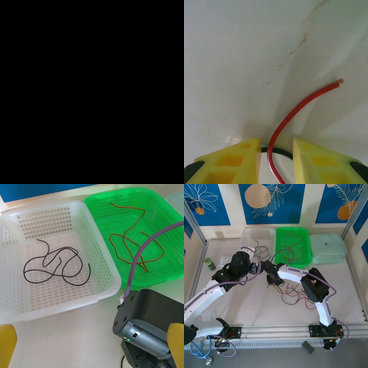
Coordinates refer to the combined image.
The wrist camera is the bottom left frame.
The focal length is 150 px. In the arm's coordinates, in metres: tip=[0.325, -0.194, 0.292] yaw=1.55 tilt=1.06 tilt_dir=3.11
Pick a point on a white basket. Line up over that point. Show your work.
White basket: at (4, 280)
Going straight down, the gripper lands at: (89, 367)
Offset right in the image: about -0.194 m
Offset up in the image: about 0.165 m
Image right, in the arm's axes = (cos(yaw), sin(yaw)) = (cos(1.55), sin(1.55)) = (0.021, 1.000)
Image up, in the arm's axes = (-sin(yaw), cos(yaw)) = (-1.000, 0.021)
Move = offset right * image right + offset up * image up = -0.194 * (0.021, 1.000) + 0.165 * (-1.000, 0.021) = (-0.169, -0.191) m
Goal = tip + move = (0.325, -0.194) + (-0.169, -0.191) = (0.156, -0.385) m
Length of the move = sqrt((-0.169)^2 + (-0.191)^2) = 0.255 m
Lined up before the move (within 0.02 m)? 0.255 >= 0.02, so no
